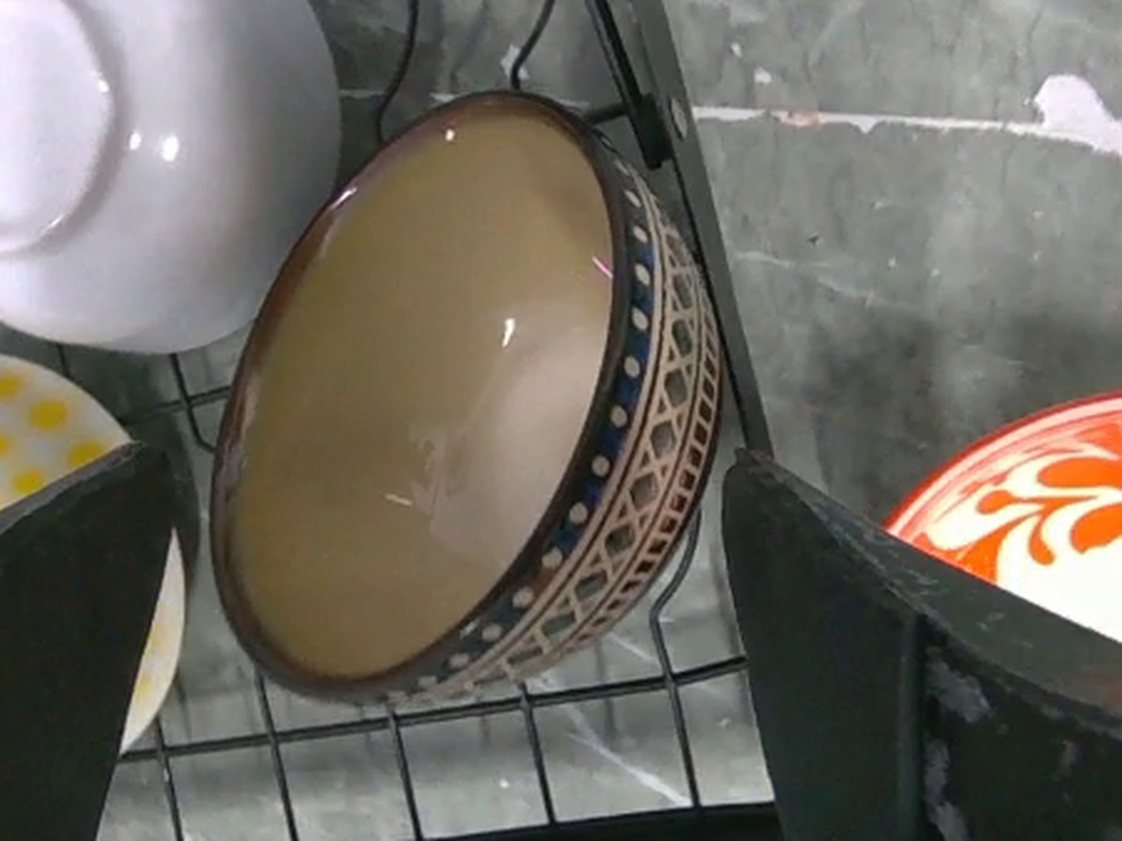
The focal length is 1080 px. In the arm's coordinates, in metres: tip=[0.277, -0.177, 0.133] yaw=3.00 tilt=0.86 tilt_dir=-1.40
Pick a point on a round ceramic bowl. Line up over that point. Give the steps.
Round ceramic bowl: pixel (471, 406)
Going straight down, the gripper lands at: (555, 408)
Error right in the image ≈ -0.019 m
Error up in the image ≈ -0.002 m
Image right, in the arm's axes = (cos(yaw), sin(yaw)) = (cos(3.00), sin(3.00)) = (-0.990, 0.141)
Image up, in the arm's axes = (-sin(yaw), cos(yaw)) = (-0.141, -0.990)
Move = error right × image right + error up × image up = -0.019 × (-0.990, 0.141) + (-0.002) × (-0.141, -0.990) = (0.019, -0.001) m
Target = tip + move = (0.277, -0.177) + (0.019, -0.001) = (0.296, -0.178) m
Distance to move = √(0.019² + (-0.001)²) = 0.019 m
Lined up already (within 0.02 m)? 0.019 < 0.02, so yes
